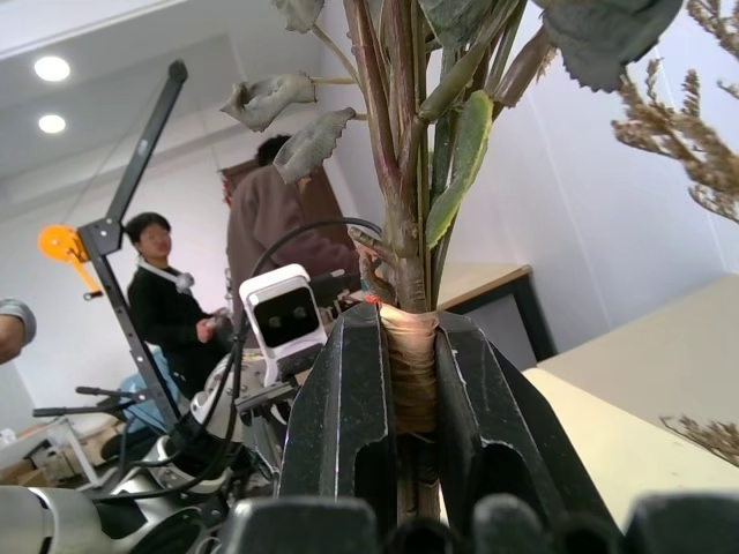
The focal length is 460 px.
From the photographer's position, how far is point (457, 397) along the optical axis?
0.07 meters

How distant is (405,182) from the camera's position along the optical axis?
8.2cm

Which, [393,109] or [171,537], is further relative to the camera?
[171,537]

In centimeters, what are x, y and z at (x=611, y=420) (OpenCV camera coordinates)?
(29.7, 17.3, 54.3)

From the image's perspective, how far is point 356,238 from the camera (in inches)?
3.66

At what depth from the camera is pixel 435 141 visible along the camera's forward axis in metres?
0.08

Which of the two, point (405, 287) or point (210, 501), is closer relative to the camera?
point (405, 287)

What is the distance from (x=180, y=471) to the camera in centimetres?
36.9

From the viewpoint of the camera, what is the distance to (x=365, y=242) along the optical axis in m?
0.09

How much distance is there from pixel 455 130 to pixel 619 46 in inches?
1.16

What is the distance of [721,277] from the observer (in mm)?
815

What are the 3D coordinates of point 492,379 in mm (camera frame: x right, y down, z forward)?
(20, 16, 70)

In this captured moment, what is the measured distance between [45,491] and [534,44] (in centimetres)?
38.6

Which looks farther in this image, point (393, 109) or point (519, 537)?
point (393, 109)

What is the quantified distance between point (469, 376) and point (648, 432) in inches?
21.26

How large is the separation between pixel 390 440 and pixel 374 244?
40 millimetres

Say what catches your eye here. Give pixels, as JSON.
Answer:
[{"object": "orange-topped stand", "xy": [64, 245]}]

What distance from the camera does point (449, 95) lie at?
78 mm
